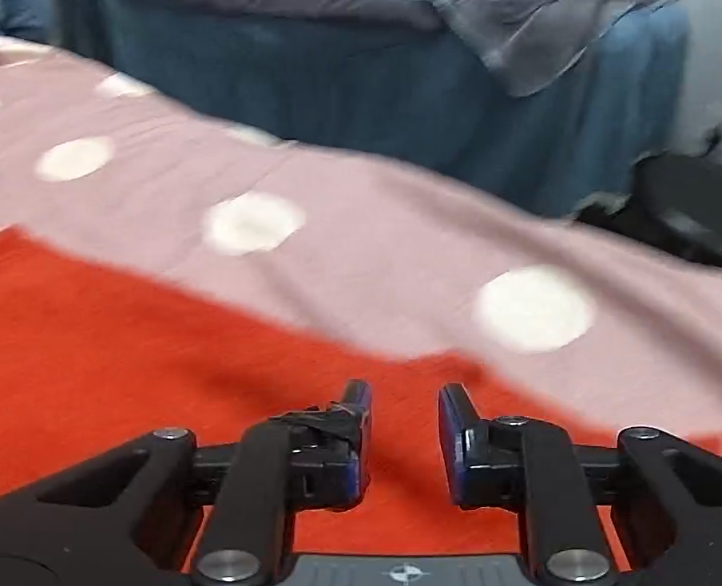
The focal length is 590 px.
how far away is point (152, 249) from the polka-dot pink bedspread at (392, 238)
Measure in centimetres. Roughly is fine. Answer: approximately 17 cm
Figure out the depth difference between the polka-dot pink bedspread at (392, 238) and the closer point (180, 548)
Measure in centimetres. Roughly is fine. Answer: approximately 33 cm
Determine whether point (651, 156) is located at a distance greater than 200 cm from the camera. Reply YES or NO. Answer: NO
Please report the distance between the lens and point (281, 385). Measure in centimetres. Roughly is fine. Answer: approximately 28 cm
